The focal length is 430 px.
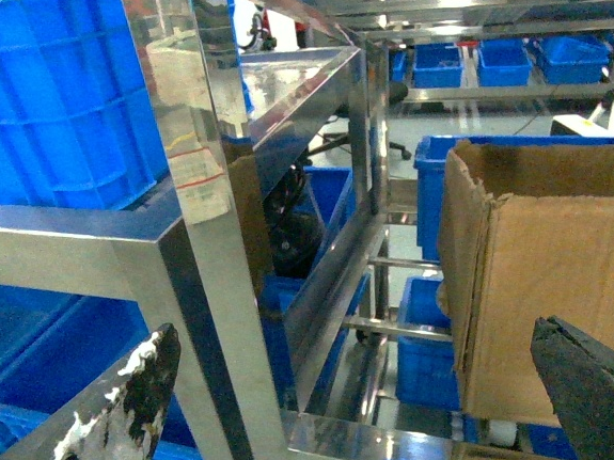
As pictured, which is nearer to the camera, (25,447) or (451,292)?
(25,447)

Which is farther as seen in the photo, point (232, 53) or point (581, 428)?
point (232, 53)

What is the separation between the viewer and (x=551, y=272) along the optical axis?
0.987 feet

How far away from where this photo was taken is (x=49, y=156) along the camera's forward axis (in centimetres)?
34.5

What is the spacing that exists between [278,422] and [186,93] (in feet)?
0.87

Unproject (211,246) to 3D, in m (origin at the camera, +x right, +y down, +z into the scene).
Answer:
(-0.060, 0.010, 0.278)

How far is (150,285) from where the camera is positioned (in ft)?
1.00

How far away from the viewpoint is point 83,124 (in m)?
0.33

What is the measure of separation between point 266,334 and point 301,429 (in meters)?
0.13

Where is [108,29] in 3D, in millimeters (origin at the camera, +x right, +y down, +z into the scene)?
(-153, -155, 341)

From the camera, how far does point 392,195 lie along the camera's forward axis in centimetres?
102.4

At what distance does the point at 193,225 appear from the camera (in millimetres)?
274

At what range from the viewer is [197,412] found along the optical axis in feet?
1.26

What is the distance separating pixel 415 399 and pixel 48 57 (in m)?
0.93

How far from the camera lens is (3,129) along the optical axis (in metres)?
0.34

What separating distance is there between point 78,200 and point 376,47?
70.8cm

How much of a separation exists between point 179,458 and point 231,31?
50.9 centimetres

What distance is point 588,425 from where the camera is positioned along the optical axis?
3.23 inches

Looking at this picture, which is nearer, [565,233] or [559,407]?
[559,407]

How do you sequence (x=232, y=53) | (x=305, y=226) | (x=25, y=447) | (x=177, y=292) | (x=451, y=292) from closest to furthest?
(x=25, y=447) < (x=232, y=53) < (x=177, y=292) < (x=451, y=292) < (x=305, y=226)

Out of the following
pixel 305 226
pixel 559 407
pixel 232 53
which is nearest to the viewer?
pixel 559 407

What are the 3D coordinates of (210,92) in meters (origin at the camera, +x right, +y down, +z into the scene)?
(-0.050, -0.073, 0.230)

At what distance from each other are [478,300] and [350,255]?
0.47 metres
